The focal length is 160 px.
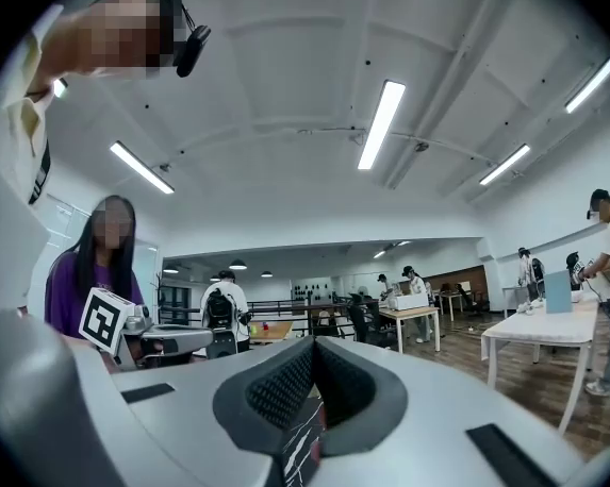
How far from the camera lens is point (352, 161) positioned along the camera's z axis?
310.1 cm

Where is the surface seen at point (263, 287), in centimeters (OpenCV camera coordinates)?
(-128.7, 134.6, 475.0)

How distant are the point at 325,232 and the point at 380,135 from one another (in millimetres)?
1993

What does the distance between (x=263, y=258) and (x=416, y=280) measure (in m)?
4.228

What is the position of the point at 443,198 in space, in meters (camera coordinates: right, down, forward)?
(3.719, -1.312, 3.456)

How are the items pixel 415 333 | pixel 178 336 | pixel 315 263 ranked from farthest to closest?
pixel 315 263
pixel 415 333
pixel 178 336

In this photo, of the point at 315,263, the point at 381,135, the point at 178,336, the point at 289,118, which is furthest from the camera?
the point at 315,263

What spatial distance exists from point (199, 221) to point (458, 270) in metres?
7.407

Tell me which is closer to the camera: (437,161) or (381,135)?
(381,135)

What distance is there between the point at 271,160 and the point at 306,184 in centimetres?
90.6

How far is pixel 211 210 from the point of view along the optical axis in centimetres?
341.2

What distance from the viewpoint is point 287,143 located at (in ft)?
8.991

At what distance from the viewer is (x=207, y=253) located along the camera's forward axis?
3183 millimetres

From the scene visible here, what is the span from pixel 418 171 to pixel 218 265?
20.231ft

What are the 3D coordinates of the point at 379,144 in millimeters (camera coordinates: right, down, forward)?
(919, -1277, 1756)

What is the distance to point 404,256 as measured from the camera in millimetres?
5104

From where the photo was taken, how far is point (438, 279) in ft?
15.146

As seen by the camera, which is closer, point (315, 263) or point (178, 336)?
point (178, 336)

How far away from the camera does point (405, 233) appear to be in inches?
127.39

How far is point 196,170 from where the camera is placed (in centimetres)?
306.0

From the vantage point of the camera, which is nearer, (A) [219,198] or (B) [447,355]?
(B) [447,355]

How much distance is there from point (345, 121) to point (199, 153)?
276.8cm

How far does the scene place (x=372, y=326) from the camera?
248.3 cm
